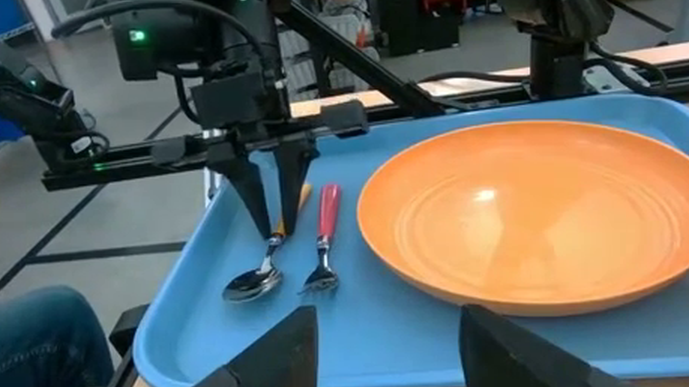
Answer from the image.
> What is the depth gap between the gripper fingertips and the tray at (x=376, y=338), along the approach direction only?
17 cm
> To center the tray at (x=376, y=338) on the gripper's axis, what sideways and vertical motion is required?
1 cm right and 11 cm down
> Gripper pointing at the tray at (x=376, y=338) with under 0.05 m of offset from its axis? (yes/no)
no
